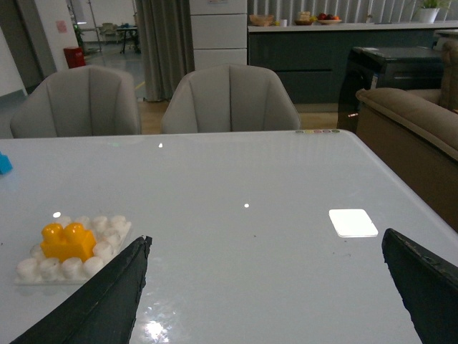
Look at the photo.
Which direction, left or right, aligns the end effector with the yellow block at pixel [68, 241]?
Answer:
left
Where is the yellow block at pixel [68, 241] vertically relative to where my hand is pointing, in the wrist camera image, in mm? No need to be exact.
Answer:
down by 206 mm
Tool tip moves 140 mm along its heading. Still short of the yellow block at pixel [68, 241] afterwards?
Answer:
yes
